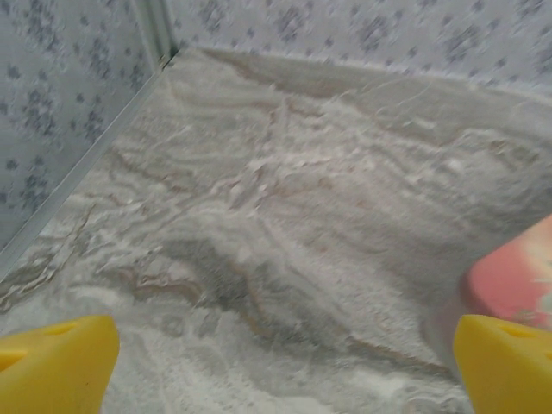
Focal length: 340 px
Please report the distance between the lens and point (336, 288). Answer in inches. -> The depth is 10.3 inches.
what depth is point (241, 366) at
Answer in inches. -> Estimated at 8.9 inches.
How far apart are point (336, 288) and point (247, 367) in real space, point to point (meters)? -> I'd say 0.088 meters.
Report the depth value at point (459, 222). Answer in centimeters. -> Looks like 30.1 centimeters.
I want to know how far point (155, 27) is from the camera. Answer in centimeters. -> About 50.8 centimeters.
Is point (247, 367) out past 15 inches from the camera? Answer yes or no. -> No
